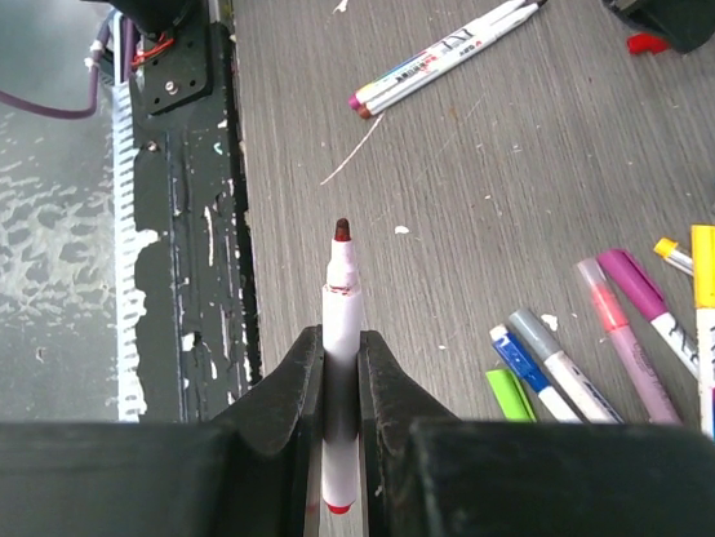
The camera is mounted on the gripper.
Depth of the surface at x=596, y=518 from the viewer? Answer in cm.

Depth: 3.0 centimeters.

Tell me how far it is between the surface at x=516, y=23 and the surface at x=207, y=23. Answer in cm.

Somewhere around 26.6 centimeters.

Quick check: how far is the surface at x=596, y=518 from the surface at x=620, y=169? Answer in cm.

About 29.2 centimeters, straight-line.

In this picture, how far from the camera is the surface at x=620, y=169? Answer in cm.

28.2 centimeters.

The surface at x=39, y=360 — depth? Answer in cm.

I'd say 44.4 centimeters.

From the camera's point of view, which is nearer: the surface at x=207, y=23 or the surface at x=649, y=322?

Going with the surface at x=649, y=322.

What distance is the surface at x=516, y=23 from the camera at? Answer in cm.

I'd say 32.2 centimeters.

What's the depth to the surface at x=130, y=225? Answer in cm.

Roughly 43.0 centimeters from the viewpoint.

